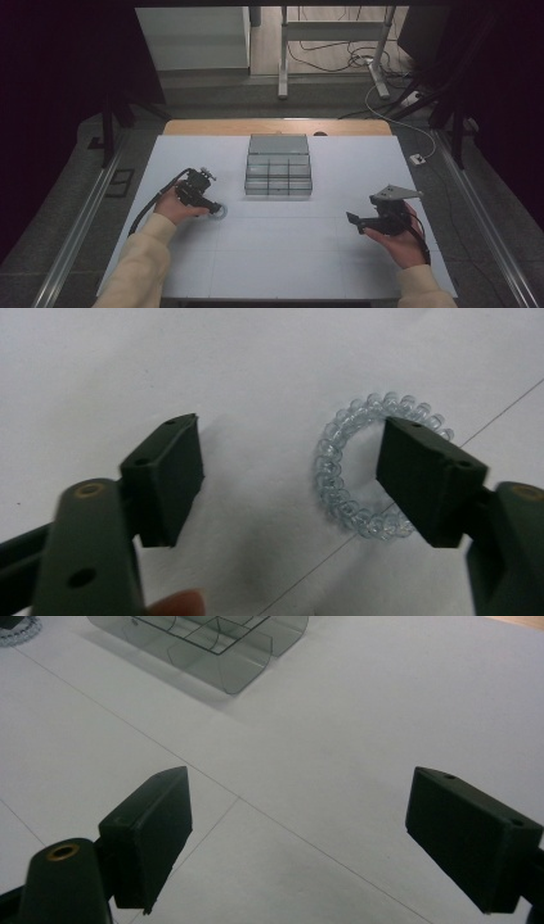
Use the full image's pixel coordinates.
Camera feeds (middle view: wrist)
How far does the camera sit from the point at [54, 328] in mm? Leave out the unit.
108

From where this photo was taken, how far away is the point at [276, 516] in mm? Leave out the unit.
107

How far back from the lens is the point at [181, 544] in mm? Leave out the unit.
107

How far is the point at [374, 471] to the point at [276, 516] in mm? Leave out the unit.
41

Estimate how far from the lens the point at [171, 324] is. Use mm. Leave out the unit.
107

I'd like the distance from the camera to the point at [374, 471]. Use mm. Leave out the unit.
106

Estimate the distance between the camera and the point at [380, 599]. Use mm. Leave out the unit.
106

